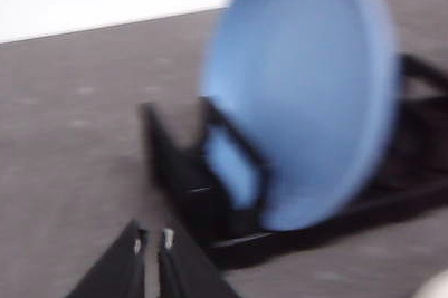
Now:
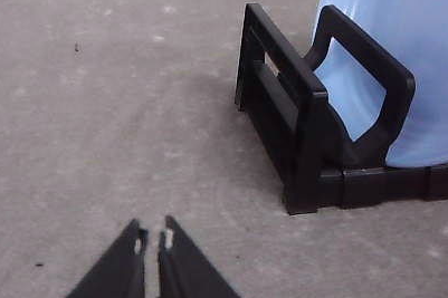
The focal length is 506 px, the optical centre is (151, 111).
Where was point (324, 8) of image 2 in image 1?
[202, 98]
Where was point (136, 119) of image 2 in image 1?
[67, 211]
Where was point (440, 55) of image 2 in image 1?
[295, 132]
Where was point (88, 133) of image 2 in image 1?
[26, 232]
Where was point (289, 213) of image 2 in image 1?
hidden
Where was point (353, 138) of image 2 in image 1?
[239, 211]
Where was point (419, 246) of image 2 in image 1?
[298, 291]
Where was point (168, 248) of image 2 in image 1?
on the gripper
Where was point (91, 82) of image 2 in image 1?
[23, 178]
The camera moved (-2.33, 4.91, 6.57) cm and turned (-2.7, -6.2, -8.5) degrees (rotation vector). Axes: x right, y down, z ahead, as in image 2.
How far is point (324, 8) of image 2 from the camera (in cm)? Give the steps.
In image 1: (202, 98)
Lens distortion: small
With the camera's turn undone = (202, 98) rotated by (2.7, 6.2, 8.5) degrees = (261, 86)
Disparity in y = 86 − 8 = 78 px
Pixels from centre = 86 − 111 = -25 px
Depth = (focal length × move down − pixels from centre × move ahead) / disparity = (506 × 4.91 − (-25) × 6.57) / 78 = (2484.46 − (-164.25)) / 78 = 2648.71 / 78 = 34.0 cm
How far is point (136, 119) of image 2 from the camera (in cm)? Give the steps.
In image 1: (67, 211)
Lens distortion: small
With the camera's turn undone = (67, 211) rotated by (2.7, 6.2, 8.5) degrees = (111, 176)
Disparity in y = 176 − 119 = 57 px
Pixels from centre = 176 − 111 = 65 px
Depth = (focal length × move down − pixels from centre × move ahead) / disparity = (506 × 4.91 − 65 × 6.57) / 57 = (2484.46 − 427.05) / 57 = 2057.41 / 57 = 36.1 cm
